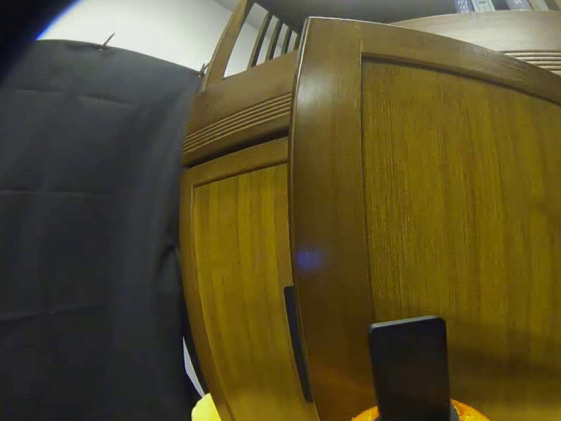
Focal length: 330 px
1. Between pixel 503,187 and pixel 287,349, which is nearer the lens?
Pixel 503,187
2. Is pixel 469,217 more distant from the camera than 9 cm? Write 1 for yes and 0 for no.
1
3. How far away from the viewer does pixel 356,253 sit?
14.8 cm
4. Along the viewing direction, how far away is pixel 445,213?
14.8 cm
5. Work out how far pixel 490,223 is from the camera's viewpoint.
14.6 cm
6. i need the depth for pixel 416,175
15.3 cm
